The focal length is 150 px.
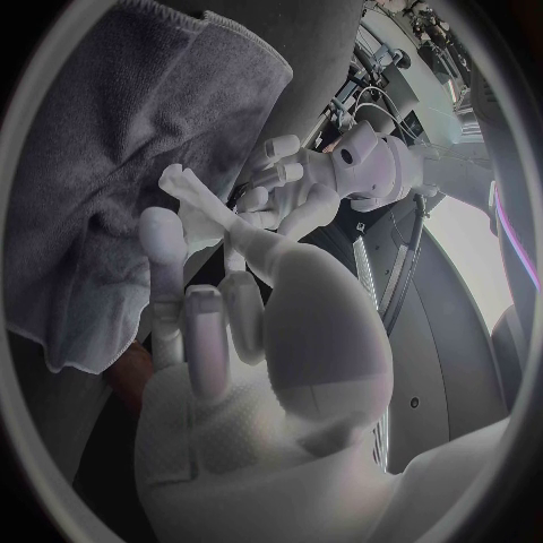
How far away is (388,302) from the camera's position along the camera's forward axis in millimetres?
610

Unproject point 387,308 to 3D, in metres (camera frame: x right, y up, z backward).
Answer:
(0.594, -0.148, -0.610)

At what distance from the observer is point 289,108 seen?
220 millimetres

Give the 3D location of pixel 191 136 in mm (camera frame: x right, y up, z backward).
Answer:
(-55, 78, -86)

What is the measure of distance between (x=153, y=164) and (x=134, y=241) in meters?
0.06

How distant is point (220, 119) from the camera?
0.367ft

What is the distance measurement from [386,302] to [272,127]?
787 millimetres

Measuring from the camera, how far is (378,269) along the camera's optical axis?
1965 mm

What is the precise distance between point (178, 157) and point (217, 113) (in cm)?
4.4

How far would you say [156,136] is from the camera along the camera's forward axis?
67 mm

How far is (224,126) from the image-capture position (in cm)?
12.4

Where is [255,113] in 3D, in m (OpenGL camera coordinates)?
(-0.015, 0.156, -0.150)

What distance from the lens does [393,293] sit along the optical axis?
59.8cm

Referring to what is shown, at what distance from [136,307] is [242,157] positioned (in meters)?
0.24

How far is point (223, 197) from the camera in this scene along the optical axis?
0.26m

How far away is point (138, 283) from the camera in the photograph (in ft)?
0.48
